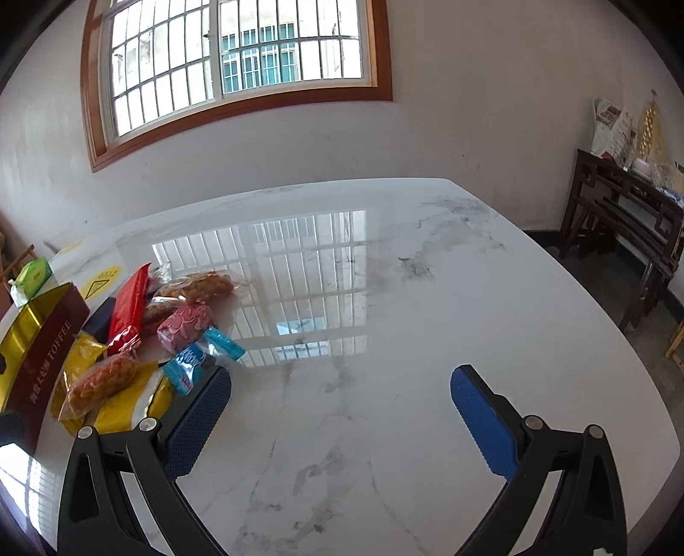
Is pixel (281, 396) in excess of 0.07 m from the lens?
yes
What's the depth of pixel (182, 213) in this frame? Tell me briefly.
Measured from the camera, pixel (182, 213) is 0.494 m away.
Quick one: depth of pixel (352, 308)? Tell me briefly.
The image puts pixel (352, 308) at a depth of 0.224 m.
What is the depth value of pixel (486, 258)? Tell me briefly.
In camera coordinates, pixel (486, 258) has a depth of 0.278 m.
Compute the depth of pixel (226, 420) in camera coordinates. Tell me briefly.
From the lens, pixel (226, 420) is about 0.144 m away.
